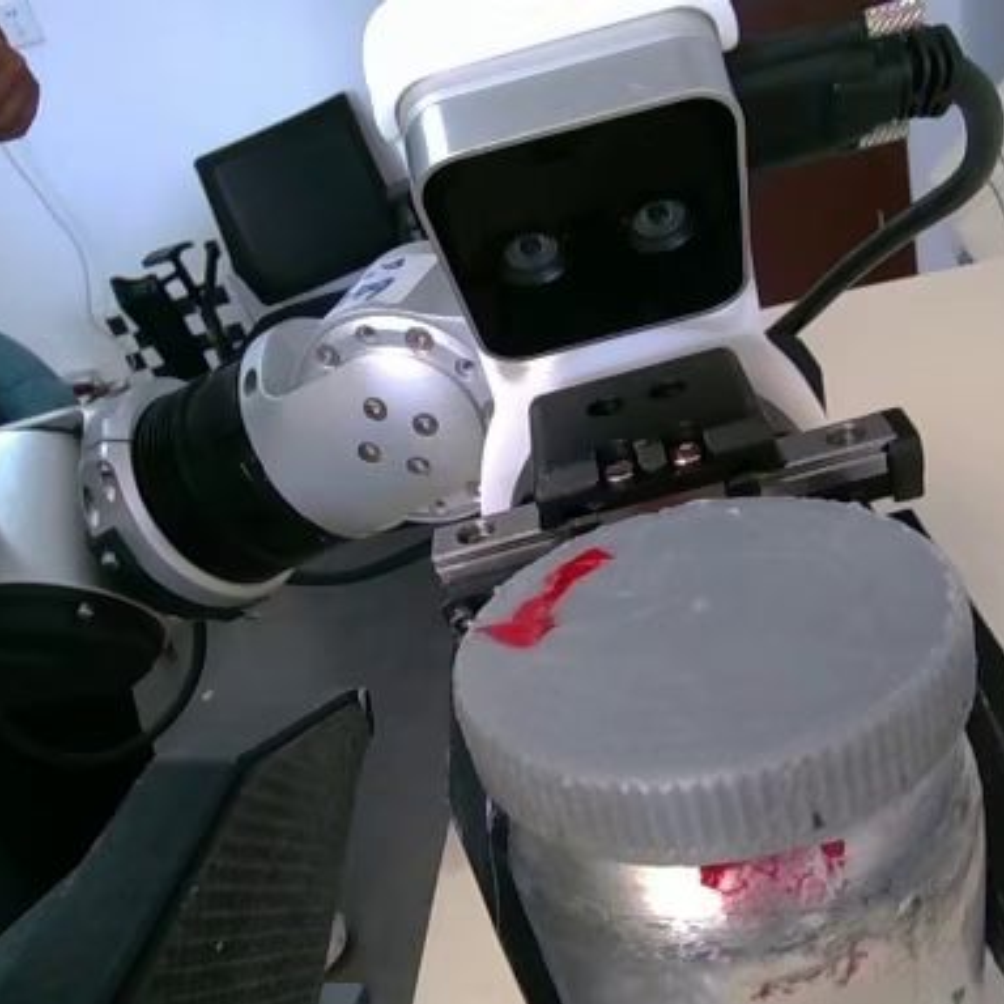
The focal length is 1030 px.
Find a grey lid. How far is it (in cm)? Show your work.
Location: (749, 673)
Opposite edges: (459, 710), (974, 652)
Span in the image = √((974 − 459)² + (710 − 652)²) = 518 px
Actual span ≈ 4.3 cm
Depth = focal length × actual span ÷ span in the image = 1030 × 4.3 ÷ 518 = 8.6 cm
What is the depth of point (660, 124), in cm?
12.9
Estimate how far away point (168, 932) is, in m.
0.061
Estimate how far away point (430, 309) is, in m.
0.227
